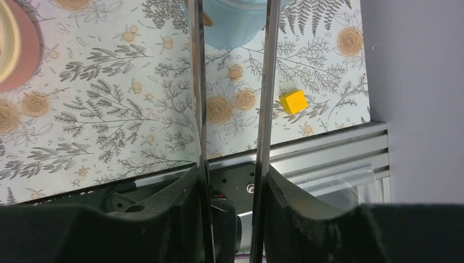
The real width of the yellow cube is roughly thirty-one millimetres.
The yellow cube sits three hundred thirteen millimetres from the camera.
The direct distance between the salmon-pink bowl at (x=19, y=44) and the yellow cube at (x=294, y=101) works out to three hundred eight millimetres.
